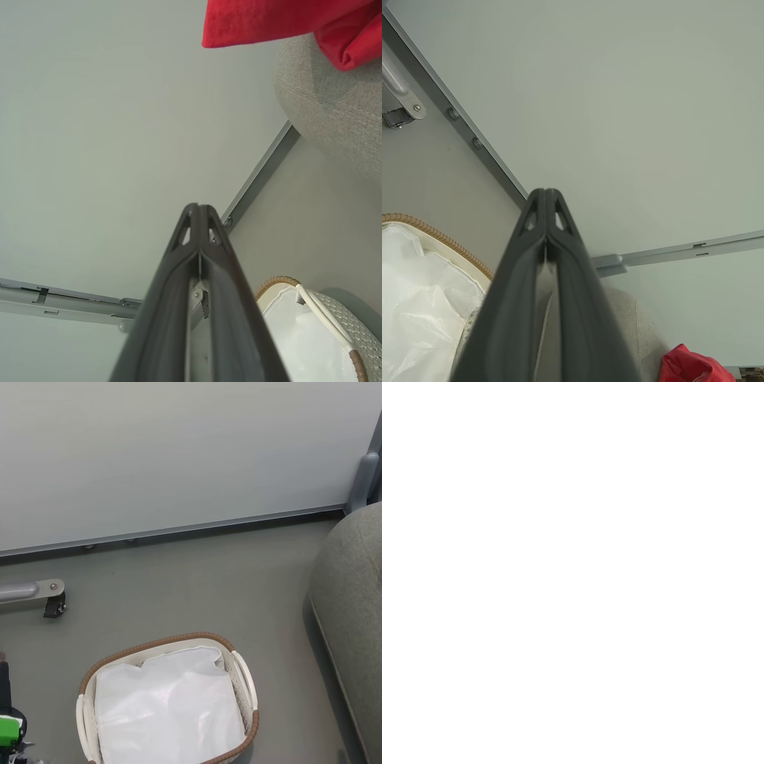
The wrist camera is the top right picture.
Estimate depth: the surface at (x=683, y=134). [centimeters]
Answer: 60.5
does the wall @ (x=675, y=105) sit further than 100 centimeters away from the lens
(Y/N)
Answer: N
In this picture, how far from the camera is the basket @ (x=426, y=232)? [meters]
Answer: 0.378
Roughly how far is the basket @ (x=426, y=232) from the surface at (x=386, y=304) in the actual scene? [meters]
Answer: 0.134
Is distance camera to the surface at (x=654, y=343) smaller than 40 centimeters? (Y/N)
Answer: N
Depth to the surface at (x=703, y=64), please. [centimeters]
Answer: 50.2
